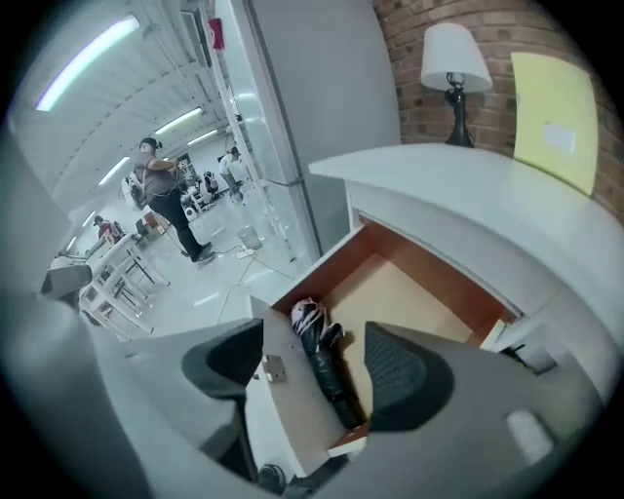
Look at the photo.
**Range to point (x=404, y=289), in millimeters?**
269 millimeters

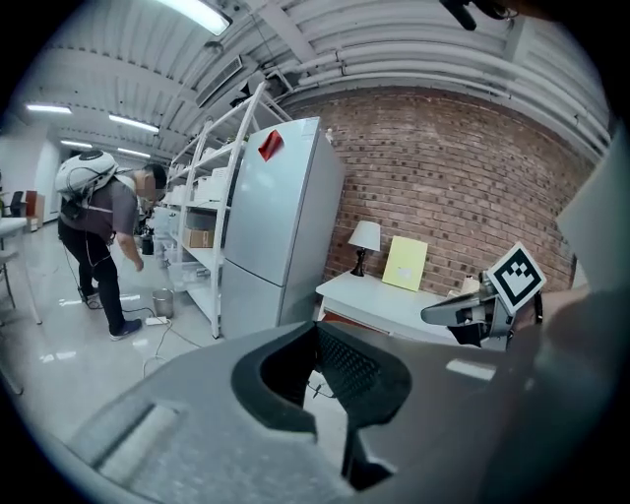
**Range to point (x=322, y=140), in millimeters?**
646 millimeters

